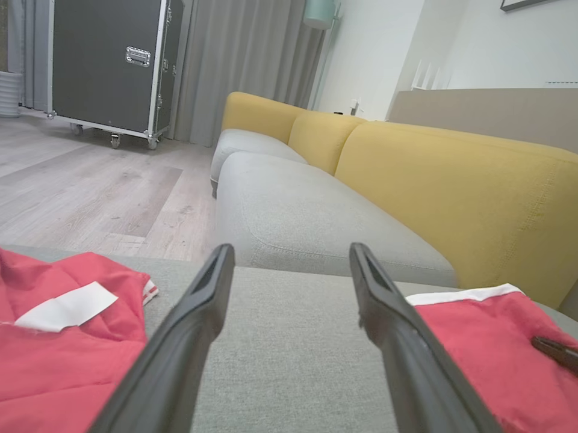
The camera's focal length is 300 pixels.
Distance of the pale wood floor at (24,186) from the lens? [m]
1.27
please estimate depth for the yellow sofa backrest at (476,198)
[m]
0.77
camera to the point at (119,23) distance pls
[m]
1.98
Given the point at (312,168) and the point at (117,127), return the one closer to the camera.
point at (312,168)
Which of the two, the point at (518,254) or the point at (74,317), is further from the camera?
point at (518,254)
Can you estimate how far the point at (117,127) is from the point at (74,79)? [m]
0.39
